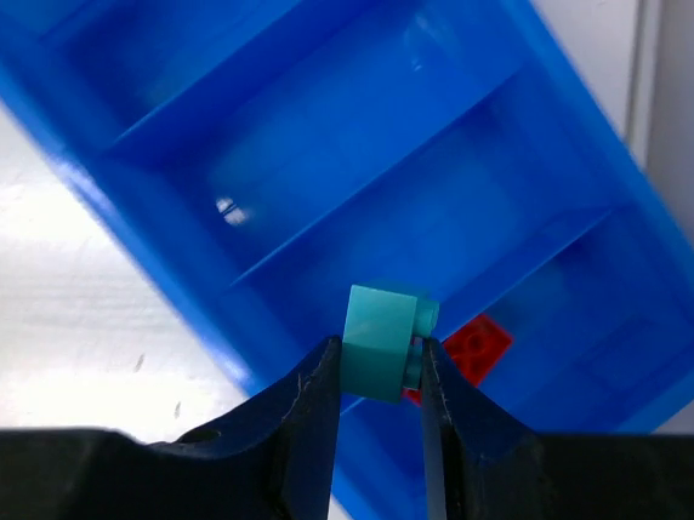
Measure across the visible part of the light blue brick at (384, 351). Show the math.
Actual size ≈ 3.2 cm
Edges: (376, 399), (396, 293)
Size in the image = √((396 - 376)² + (399 - 293)²) = 108 px
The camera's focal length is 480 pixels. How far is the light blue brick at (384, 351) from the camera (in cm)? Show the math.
Distance = focal length · actual size / size in the image = 480 · 3.2 / 108 = 14.2 cm
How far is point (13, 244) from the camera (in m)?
0.272
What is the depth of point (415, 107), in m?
0.277
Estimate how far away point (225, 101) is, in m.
0.247
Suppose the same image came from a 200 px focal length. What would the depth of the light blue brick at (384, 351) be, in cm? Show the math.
Distance = focal length · actual size / size in the image = 200 · 3.2 / 108 = 5.9 cm
